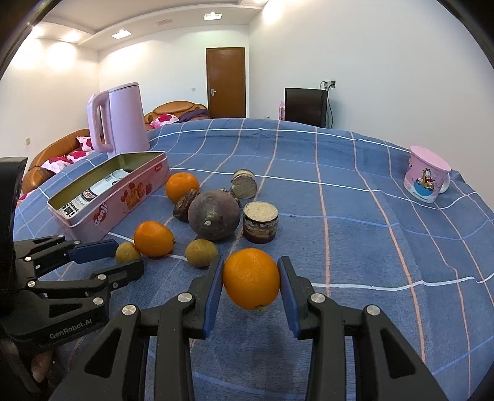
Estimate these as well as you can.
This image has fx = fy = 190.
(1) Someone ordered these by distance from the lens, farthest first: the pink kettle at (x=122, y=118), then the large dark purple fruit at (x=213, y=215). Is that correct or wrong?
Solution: Correct
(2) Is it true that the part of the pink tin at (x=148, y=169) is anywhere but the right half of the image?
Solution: Yes
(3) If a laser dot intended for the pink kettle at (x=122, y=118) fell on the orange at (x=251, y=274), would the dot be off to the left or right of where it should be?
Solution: Right
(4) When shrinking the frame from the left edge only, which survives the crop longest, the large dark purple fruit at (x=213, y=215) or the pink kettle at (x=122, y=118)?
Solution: The large dark purple fruit
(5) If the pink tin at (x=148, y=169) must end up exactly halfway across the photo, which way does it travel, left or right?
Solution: Right
